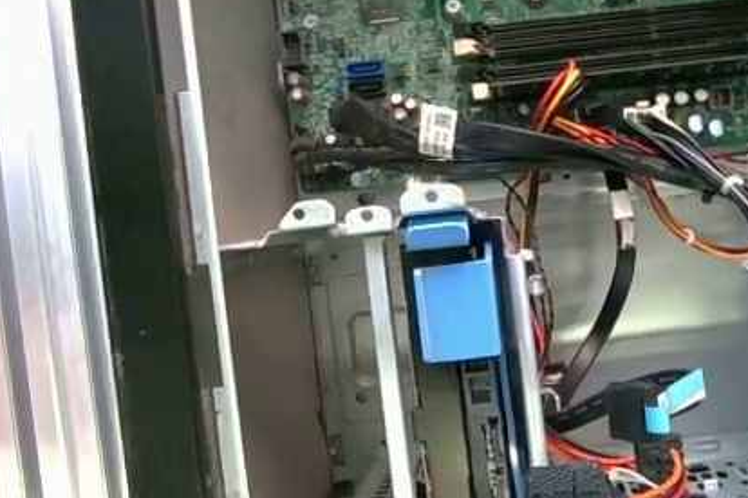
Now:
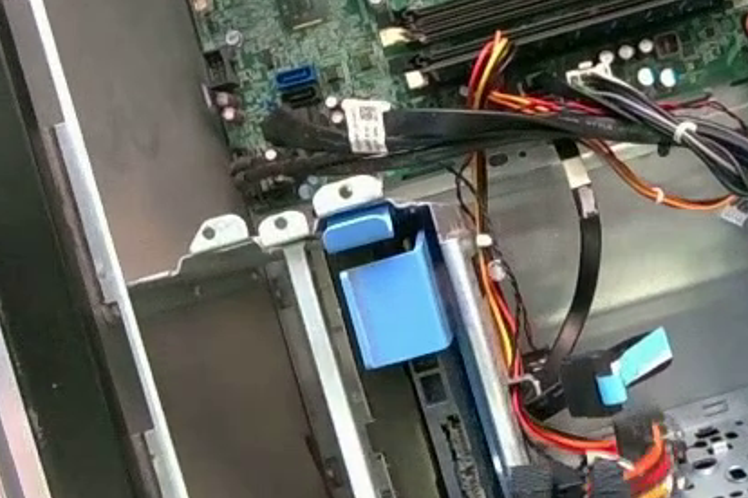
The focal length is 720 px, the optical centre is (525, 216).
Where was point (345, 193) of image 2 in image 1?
[431, 198]
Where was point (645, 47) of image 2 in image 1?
[700, 96]
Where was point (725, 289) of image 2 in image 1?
[735, 335]
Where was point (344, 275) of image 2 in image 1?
[417, 272]
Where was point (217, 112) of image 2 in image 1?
[286, 90]
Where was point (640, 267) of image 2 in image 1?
[656, 300]
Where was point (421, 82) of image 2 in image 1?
[486, 94]
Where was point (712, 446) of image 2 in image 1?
[703, 482]
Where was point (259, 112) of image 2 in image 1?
[324, 96]
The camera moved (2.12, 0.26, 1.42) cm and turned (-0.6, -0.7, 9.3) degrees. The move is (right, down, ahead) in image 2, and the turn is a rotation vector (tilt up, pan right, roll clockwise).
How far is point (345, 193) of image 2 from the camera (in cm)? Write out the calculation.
In image 1: (431, 198)
Lens distortion: small
With the camera's turn undone = (431, 198) rotated by (0.6, 0.7, -9.3) degrees = (438, 205)
Parallax in x = 438 - 345 = 93 px
Pixels from centre = 438 - 525 = -87 px
Depth = (focal length × move right - pixels from centre × move ahead) / parallax = (720 × 2.12 - (-87) × 1.42) / 93 = (1526.4 - (-123.54)) / 93 = 1649.94 / 93 = 17.7 cm
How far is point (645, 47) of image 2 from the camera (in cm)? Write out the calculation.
In image 1: (700, 96)
Lens distortion: small
With the camera's turn undone = (700, 96) rotated by (0.6, 0.7, -9.3) degrees = (687, 60)
Parallax in x = 687 - 645 = 42 px
Pixels from centre = 687 - 525 = 162 px
Depth = (focal length × move right - pixels from centre × move ahead) / parallax = (720 × 2.12 - 162 × 1.42) / 42 = (1526.4 - 230.04) / 42 = 1296.36 / 42 = 30.9 cm
